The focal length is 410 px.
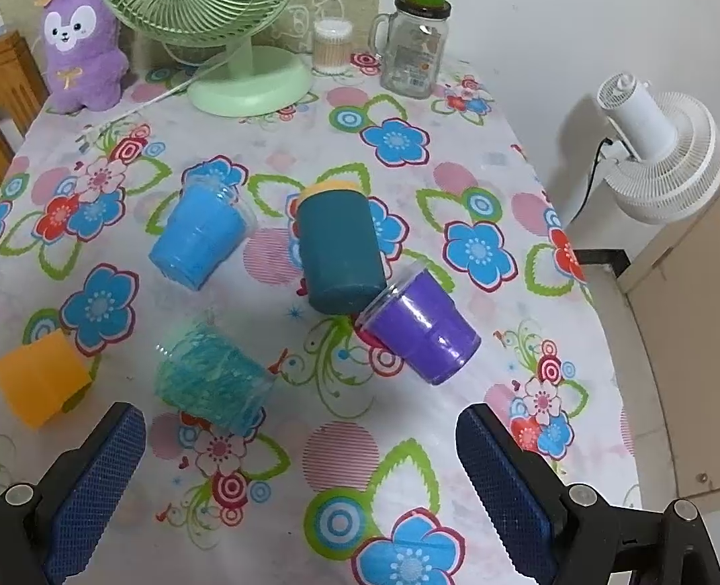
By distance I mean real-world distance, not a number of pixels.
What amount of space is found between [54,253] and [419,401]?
0.39 metres

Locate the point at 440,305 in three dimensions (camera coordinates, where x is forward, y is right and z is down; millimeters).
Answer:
(298, 59, 9)

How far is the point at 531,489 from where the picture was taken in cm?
7.8

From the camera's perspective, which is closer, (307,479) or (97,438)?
(97,438)

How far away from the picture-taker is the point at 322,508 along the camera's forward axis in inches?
10.74

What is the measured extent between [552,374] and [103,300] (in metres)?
0.42

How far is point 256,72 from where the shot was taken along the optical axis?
1.601 ft

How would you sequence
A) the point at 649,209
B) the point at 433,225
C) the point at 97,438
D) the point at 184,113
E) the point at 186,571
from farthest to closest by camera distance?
the point at 649,209 → the point at 184,113 → the point at 433,225 → the point at 186,571 → the point at 97,438

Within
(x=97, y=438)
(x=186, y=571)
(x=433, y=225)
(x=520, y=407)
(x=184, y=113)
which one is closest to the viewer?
(x=97, y=438)

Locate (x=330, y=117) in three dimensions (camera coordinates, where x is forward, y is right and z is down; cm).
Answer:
(48.6, -3.2, -21.9)

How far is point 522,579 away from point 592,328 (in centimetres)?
24.8

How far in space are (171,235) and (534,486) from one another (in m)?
0.32

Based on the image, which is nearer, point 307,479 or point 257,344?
point 307,479

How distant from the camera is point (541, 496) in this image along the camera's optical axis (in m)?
0.07

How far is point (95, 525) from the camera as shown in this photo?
7.0 cm

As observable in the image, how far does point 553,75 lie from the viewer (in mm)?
655

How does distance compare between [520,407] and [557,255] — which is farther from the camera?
[557,255]

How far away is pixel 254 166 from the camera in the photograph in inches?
16.94

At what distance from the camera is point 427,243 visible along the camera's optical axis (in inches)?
15.76

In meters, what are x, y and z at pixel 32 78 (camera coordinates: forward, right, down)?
(0.438, -0.506, -0.352)

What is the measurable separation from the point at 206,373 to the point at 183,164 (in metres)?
0.28

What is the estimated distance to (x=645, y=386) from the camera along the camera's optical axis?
3.860 ft

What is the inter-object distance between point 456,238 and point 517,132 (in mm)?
518
